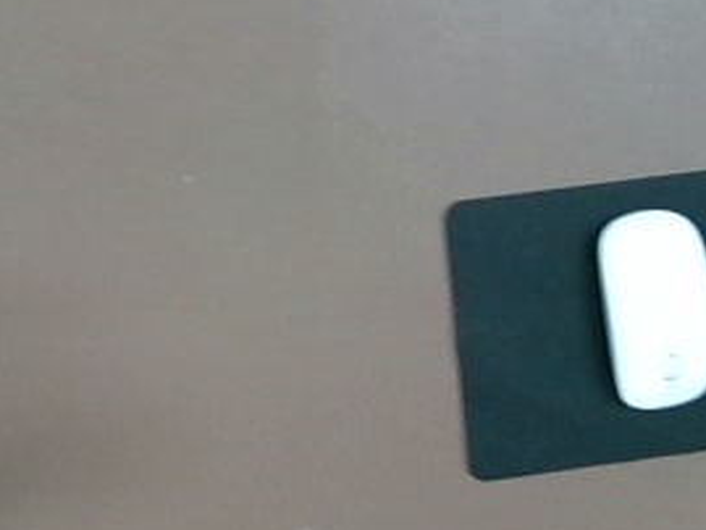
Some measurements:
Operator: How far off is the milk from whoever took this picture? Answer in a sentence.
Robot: I can't tell, because I don't see any milk.
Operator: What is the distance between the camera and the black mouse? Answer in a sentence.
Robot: I don't see a black mouse.
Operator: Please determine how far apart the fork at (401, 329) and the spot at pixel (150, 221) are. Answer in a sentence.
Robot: I can't see the fork here.
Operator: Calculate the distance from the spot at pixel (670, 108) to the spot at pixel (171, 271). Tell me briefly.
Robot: 11.4 inches
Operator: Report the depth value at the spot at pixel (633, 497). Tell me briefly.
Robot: About 24.3 inches.
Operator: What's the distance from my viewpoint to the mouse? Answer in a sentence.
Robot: The camera is 23.0 inches from the mouse.
